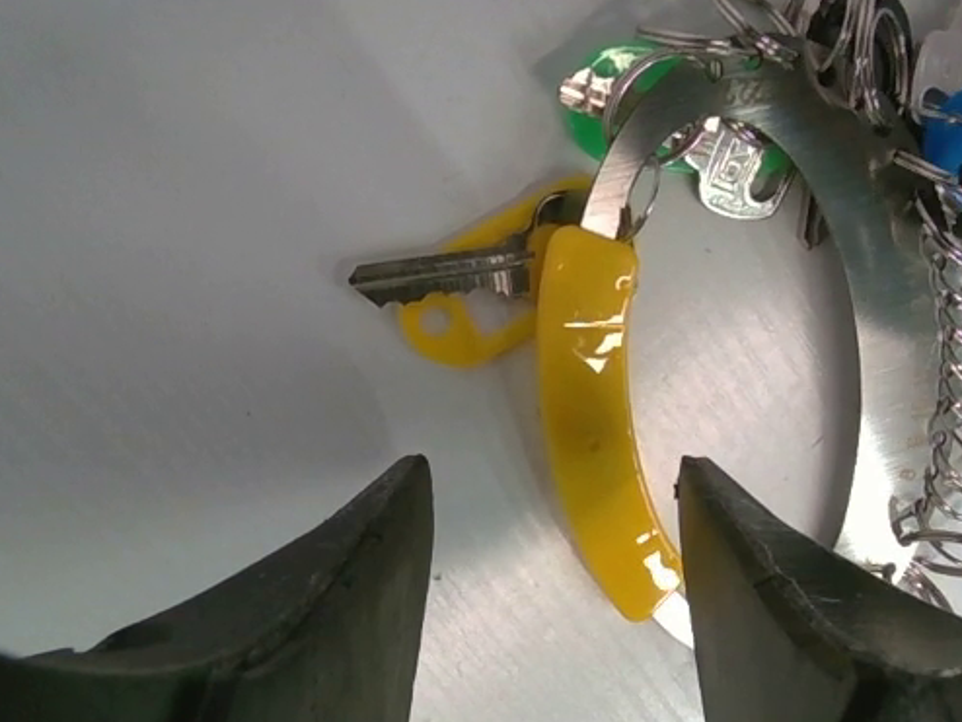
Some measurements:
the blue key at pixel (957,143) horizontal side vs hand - Right.
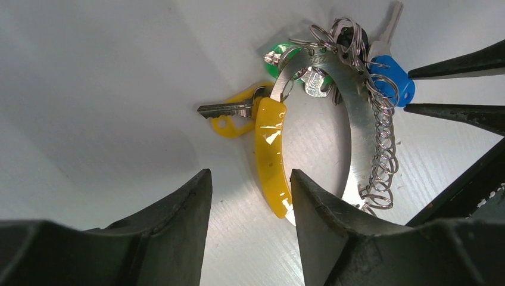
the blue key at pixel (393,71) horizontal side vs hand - Right.
